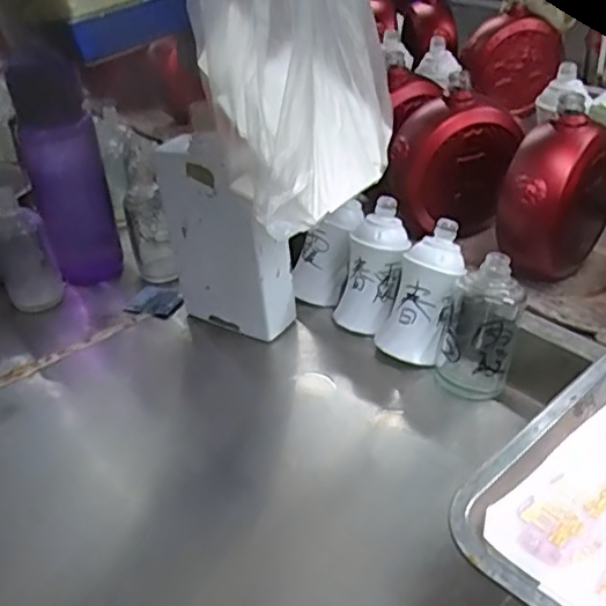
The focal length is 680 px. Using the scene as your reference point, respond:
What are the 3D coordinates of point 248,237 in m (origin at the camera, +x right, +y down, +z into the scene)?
(-0.046, -0.055, 0.575)

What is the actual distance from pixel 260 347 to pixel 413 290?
0.167m

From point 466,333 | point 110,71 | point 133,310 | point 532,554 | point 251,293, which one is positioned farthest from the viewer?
point 110,71

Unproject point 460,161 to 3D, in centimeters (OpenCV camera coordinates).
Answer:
(15.3, -13.7, 65.9)

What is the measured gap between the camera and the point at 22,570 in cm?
64.1

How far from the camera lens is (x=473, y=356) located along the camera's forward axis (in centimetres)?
53.9

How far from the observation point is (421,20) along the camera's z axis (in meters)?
0.989

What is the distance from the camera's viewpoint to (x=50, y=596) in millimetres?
655

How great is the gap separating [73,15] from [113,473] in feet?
1.374

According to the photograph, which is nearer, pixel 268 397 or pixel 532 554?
pixel 532 554

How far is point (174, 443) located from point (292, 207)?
13.35 inches

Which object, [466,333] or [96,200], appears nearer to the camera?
[466,333]

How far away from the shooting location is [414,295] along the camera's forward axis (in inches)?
22.65

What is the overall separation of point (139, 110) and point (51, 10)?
0.626 m

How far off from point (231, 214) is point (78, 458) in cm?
28.2

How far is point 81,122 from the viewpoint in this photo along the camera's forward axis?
68.0 centimetres

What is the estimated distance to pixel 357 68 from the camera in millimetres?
484

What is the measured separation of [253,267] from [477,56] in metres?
0.523

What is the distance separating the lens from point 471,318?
539 mm

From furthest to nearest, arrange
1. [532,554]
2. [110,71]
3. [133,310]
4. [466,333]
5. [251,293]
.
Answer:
[110,71]
[133,310]
[251,293]
[466,333]
[532,554]

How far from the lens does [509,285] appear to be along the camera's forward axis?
532 mm

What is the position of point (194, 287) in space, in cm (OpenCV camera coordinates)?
(-10.6, -1.5, 67.3)
